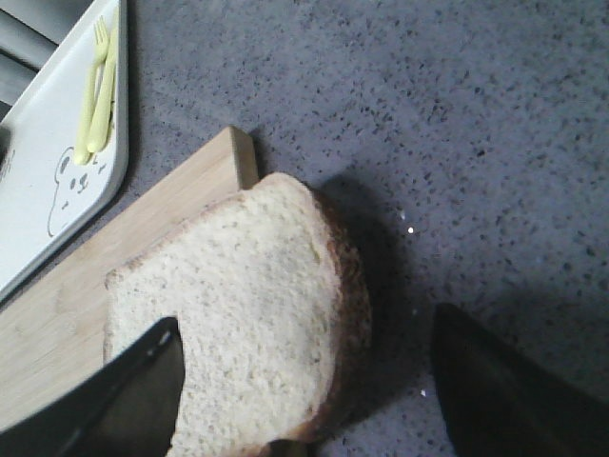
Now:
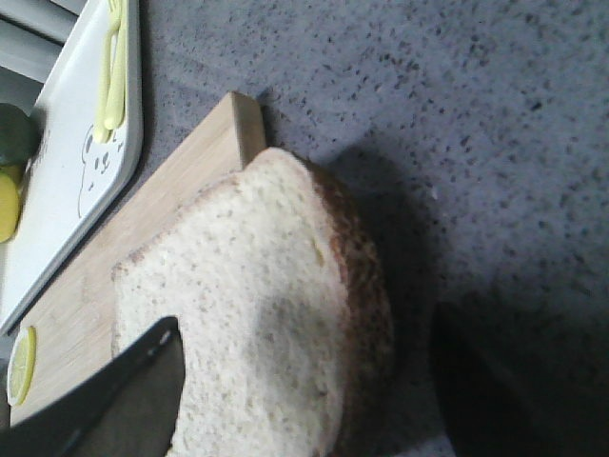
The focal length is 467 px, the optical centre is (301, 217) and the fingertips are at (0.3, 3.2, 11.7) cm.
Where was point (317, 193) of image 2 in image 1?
[316, 208]
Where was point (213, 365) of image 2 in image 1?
[215, 348]
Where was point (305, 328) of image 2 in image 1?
[303, 312]
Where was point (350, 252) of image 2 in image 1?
[342, 253]
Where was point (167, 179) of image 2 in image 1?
[160, 199]
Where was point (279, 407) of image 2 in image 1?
[278, 375]
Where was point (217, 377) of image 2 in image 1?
[219, 358]
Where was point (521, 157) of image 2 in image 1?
[469, 189]
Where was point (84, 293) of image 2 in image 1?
[58, 304]
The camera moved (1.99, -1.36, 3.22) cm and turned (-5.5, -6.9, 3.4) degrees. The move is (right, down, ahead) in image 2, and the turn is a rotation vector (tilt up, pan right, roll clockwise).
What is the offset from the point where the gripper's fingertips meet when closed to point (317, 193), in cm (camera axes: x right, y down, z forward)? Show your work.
Same point in image 1: (316, 208)
Lens distortion: small
Without the rotation = (316, 208) rotated by (5.5, 6.9, -3.4) degrees = (371, 160)
Parallax in x = 371 - 317 = 54 px
Pixels from centre = 371 - 301 = 70 px
Depth = (focal length × move right - pixels from centre × move ahead) / parallax = (467 × 1.99 - 70 × 3.22) / 54 = (929.33 - 225.4) / 54 = 703.93 / 54 = 13.0 cm
Right of the camera = (x - centre x) × depth / focal length = (317 - 301) × 13.0 / 467 = 0.4 cm
Down from the camera = (y - centre y) × depth / focal length = (193 - 217) × 13.0 / 467 = -0.7 cm
Offset = (right, down, depth) - fingertips = (0.4, -0.7, 13.0) - (0.3, 3.2, 11.7) = (0.1, -3.9, 1.3) cm
If I closed now, would that point be between the fingertips? no
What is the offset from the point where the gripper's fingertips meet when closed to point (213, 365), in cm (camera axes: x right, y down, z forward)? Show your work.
Same point in image 1: (215, 348)
Lens distortion: small
Without the rotation = (215, 348) rotated by (5.5, 6.9, -3.4) degrees = (280, 302)
Parallax in x = 280 - 213 = 67 px
Pixels from centre = 280 - 301 = -21 px
Depth = (focal length × move right - pixels from centre × move ahead) / parallax = (467 × 1.99 - (-21) × 3.22) / 67 = (929.33 - (-67.62)) / 67 = 996.95 / 67 = 14.9 cm
Right of the camera = (x - centre x) × depth / focal length = (213 - 301) × 14.9 / 467 = -2.8 cm
Down from the camera = (y - centre y) × depth / focal length = (365 - 217) × 14.9 / 467 = 4.7 cm
Offset = (right, down, depth) - fingertips = (-2.8, 4.7, 14.9) - (0.3, 3.2, 11.7) = (-3.1, 1.5, 3.2) cm
If I closed now, would that point be between the fingertips? no
